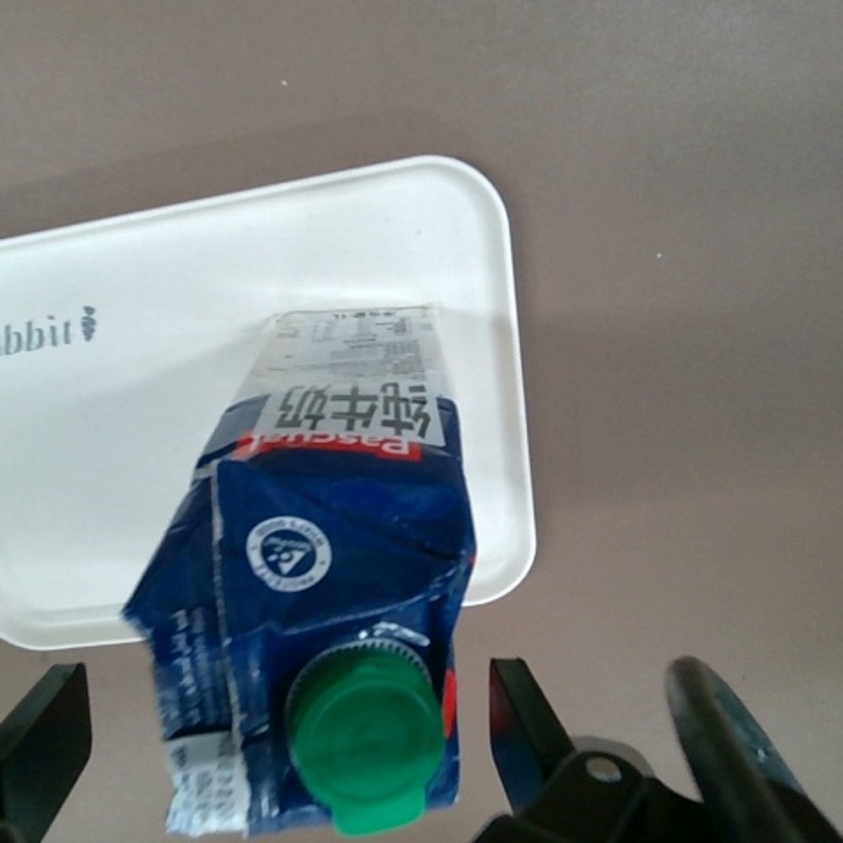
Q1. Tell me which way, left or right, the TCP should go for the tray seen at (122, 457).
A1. Left.

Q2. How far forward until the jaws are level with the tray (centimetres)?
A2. 17.9 centimetres.

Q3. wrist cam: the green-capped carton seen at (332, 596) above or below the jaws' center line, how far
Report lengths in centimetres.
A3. Up 3.0 centimetres.

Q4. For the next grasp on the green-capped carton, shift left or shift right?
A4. Right.

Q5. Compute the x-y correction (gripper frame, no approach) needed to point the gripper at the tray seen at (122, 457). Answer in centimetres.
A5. Left 9.3 centimetres, then up 2.3 centimetres.

